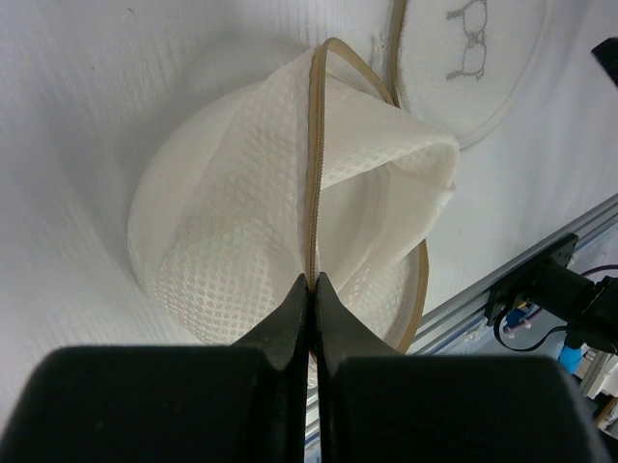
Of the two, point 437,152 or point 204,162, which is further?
point 437,152

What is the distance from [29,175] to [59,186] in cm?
1.1

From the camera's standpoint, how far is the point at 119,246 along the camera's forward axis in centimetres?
18.2

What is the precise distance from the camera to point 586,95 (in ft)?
1.293

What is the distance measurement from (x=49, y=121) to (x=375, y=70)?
168 mm

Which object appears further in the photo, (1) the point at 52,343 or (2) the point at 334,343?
(1) the point at 52,343

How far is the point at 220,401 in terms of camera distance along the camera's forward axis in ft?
0.105

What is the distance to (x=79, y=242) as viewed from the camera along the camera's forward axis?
0.561 feet

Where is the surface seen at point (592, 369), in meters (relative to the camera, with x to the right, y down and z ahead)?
(0.956, 0.471, 1.287)

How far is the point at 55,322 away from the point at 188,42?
0.145m

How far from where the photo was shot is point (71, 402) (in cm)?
3.2

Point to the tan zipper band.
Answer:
[312, 164]

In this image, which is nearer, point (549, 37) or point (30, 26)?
point (30, 26)

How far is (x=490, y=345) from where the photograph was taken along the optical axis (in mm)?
552

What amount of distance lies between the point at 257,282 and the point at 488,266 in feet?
1.181

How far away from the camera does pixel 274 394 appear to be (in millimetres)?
48

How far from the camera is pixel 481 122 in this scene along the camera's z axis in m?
0.307

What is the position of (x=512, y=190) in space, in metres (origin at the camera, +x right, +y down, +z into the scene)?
(0.206, -0.044, 0.392)
